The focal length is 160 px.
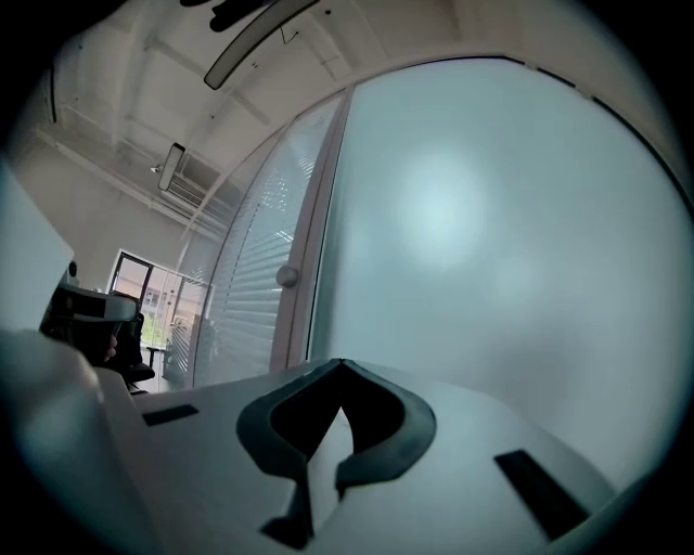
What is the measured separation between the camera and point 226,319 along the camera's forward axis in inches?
13.22

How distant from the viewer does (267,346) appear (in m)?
0.237

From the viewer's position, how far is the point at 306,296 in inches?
8.38

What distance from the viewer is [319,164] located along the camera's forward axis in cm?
33.0

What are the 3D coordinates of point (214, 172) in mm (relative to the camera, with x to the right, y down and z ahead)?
(-2645, -2087, 2441)

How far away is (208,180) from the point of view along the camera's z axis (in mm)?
2572

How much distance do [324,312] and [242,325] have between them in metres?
0.194

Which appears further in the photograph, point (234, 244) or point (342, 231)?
point (234, 244)

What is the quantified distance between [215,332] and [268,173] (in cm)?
56.4

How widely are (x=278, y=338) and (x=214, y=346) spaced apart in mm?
290

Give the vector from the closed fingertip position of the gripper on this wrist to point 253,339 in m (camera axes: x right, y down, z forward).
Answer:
(-0.159, 0.061, 0.155)

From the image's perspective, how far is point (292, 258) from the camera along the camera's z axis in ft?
0.814

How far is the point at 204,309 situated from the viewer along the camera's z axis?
0.428 meters

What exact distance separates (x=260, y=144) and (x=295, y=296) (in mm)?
1461

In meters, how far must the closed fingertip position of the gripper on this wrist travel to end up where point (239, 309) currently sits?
0.306

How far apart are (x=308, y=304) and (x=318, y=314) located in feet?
0.102

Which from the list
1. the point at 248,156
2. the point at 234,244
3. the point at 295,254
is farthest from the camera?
the point at 248,156

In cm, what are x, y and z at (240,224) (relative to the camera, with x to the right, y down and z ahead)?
(-34.9, -17.1, 47.5)

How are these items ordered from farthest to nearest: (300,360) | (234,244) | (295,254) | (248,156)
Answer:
(248,156)
(234,244)
(295,254)
(300,360)

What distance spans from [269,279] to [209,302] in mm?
316

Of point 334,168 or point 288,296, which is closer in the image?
point 288,296

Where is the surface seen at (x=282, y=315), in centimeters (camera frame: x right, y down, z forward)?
(-8.9, 5.6, 22.0)

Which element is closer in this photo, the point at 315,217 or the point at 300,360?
the point at 300,360

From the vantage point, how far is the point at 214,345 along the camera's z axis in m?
0.337

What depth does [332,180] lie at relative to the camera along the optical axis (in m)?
0.284

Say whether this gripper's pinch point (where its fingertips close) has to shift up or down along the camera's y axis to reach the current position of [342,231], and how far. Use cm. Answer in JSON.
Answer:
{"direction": "up", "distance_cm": 12.8}
